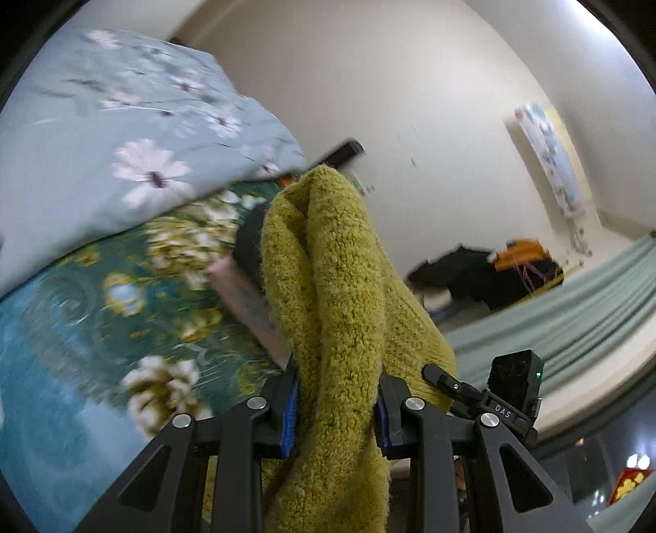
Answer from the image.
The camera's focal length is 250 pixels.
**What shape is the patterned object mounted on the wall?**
It is a long, narrow shape with a rounded end.

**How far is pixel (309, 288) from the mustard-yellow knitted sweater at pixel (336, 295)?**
About 0.017 m.

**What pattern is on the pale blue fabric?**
White flowers

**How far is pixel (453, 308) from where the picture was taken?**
Looks like 1.850 m.

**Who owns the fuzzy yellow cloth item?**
I can't tell who owns it from the photo.

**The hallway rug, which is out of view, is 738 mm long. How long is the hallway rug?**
The hallway rug is 738 mm long.

